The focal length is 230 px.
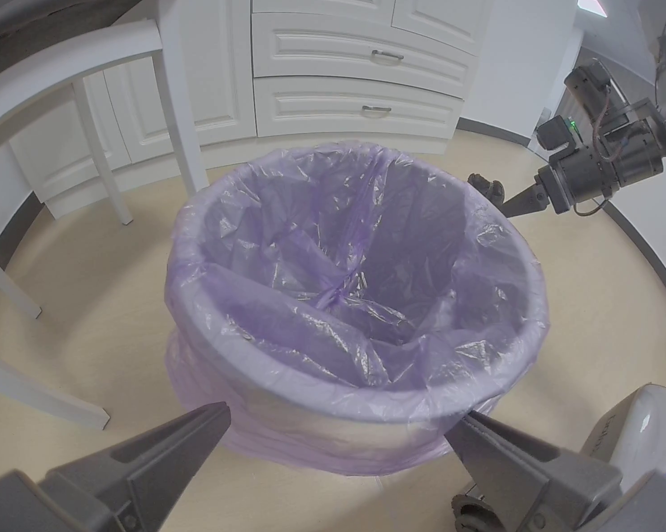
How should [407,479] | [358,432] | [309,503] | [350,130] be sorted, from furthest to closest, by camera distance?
[350,130] → [407,479] → [309,503] → [358,432]

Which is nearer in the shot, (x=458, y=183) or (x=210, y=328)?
(x=210, y=328)

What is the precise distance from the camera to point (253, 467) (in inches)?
8.08

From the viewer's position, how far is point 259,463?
0.209 metres

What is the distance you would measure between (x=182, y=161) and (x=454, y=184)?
12.27 inches

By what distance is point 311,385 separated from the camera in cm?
7.4

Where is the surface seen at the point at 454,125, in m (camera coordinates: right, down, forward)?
(0.508, -0.608, 0.847)

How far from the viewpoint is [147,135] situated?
52.0cm

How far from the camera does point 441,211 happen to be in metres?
0.193

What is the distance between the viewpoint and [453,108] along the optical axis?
2.569 ft

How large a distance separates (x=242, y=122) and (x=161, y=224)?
38.2 centimetres

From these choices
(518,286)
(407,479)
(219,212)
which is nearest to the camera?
(518,286)

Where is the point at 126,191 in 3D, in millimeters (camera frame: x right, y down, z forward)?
(-675, -267, 598)

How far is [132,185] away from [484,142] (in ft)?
6.462

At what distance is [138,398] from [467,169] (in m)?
1.246

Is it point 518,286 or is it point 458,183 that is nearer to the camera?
point 518,286

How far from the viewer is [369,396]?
72 millimetres

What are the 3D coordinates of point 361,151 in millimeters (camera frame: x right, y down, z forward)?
(27, -110, 211)

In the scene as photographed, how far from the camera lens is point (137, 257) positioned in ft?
1.359

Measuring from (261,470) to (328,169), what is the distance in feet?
1.117

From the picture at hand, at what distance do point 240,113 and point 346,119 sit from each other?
0.338m

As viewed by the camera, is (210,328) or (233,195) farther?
(233,195)

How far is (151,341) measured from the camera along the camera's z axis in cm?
29.7
